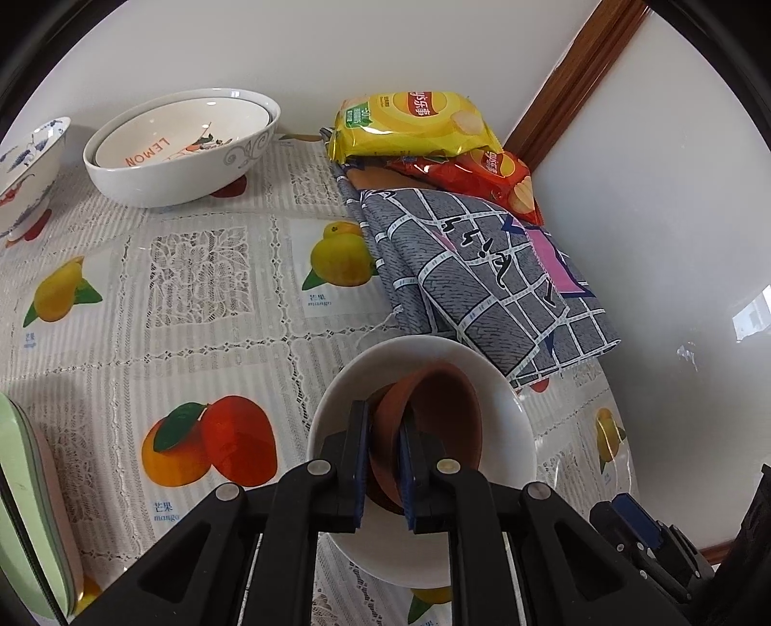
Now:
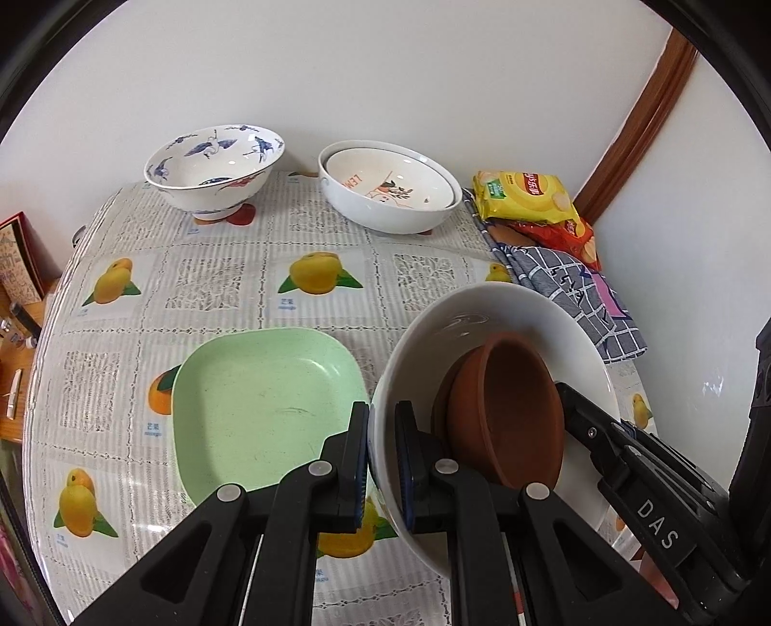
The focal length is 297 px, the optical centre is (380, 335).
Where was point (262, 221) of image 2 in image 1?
[48, 229]
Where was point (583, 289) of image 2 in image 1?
[510, 252]
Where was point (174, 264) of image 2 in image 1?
out of view
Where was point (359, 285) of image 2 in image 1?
[99, 298]
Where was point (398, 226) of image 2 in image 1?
[159, 193]
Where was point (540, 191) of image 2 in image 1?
[432, 111]
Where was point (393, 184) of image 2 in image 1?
[210, 138]
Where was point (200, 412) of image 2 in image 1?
out of view
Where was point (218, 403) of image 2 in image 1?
out of view
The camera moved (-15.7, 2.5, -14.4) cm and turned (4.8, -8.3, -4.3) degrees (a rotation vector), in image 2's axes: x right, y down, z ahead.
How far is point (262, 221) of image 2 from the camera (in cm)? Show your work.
Match in image 1: (48, 229)
Lens distortion: too large to triangulate
Depth ≈ 33.1 cm
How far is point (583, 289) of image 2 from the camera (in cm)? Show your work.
Match in image 1: (510, 252)
Lens distortion: too large to triangulate
Depth ≈ 39.4 cm
